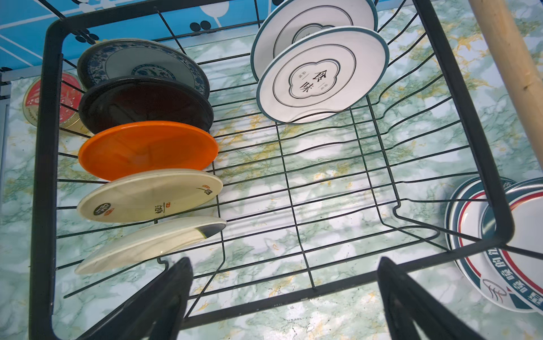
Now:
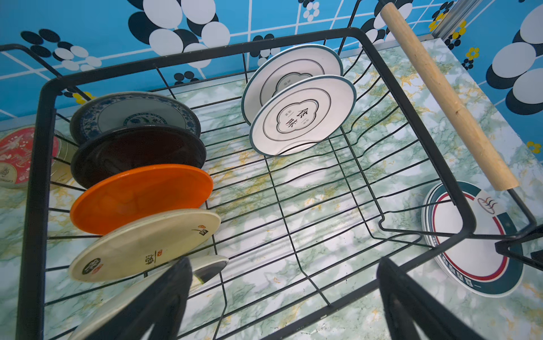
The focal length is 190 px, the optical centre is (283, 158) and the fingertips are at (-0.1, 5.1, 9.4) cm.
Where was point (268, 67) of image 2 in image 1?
[282, 13]
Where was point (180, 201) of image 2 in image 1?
[187, 159]
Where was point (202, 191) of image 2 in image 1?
[207, 152]
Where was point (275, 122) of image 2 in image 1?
[287, 85]
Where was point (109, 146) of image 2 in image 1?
[115, 96]
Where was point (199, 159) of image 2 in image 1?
[205, 119]
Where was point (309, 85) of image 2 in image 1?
[328, 39]
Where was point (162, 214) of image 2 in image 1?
[167, 171]
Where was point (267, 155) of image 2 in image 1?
[279, 121]
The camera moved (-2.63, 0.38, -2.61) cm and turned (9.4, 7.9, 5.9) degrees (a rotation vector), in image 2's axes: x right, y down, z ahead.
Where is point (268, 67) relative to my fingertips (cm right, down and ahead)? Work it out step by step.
In image 1: (282, 13)
Lens distortion: small
With the camera's turn undone = (282, 13) rotated by (-9.4, -7.9, -5.9) degrees = (245, 58)
Shift in x = 245 - 268 = -23 px
Pixels from centre = 245 - 283 = -38 px
Depth = (focal length · move right - pixels from centre · move ahead) / shift = (190 · (-2.63) - (-38) · (-2.61)) / (-23) = (-499.7 - 99.18) / (-23) = -598.88 / (-23) = 26.0 cm
Right of the camera ≈ -2.1 cm
Down from the camera ≈ -11.6 cm
Offset = (right, down, depth) - fingertips = (-2.1, -11.6, 26.0) - (-0.1, 5.1, 9.4) = (-2.0, -16.7, 16.6) cm
Between the fingers? no
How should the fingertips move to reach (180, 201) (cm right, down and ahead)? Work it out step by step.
In image 1: (187, 159)
Lens distortion: small
With the camera's turn undone = (187, 159) rotated by (-9.4, -7.9, -5.9) degrees = (151, 204)
Shift in x = 151 - 180 = -29 px
Pixels from centre = 151 - 283 = -132 px
Depth = (focal length · move right - pixels from centre · move ahead) / shift = (190 · (-2.63) - (-132) · (-2.61)) / (-29) = (-499.7 - 344.52) / (-29) = -844.22 / (-29) = 29.1 cm
Right of the camera ≈ -15.9 cm
Down from the camera ≈ 6.2 cm
Offset = (right, down, depth) - fingertips = (-15.9, 6.2, 29.1) - (-0.1, 5.1, 9.4) = (-15.8, 1.1, 19.7) cm
Between the fingers? no
